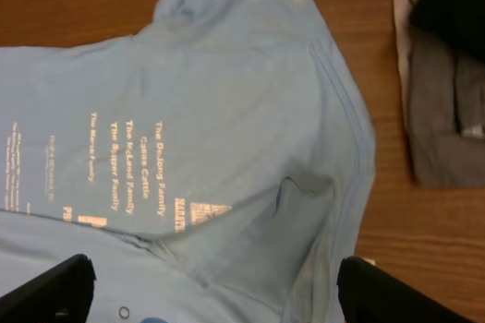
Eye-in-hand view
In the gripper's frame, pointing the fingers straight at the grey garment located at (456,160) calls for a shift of 20.3 cm right and 3.1 cm down.
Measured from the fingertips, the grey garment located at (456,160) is 25.9 cm away.
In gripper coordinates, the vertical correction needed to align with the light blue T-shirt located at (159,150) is 6.6 cm down.
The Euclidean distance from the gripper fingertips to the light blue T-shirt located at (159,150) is 27.6 cm.
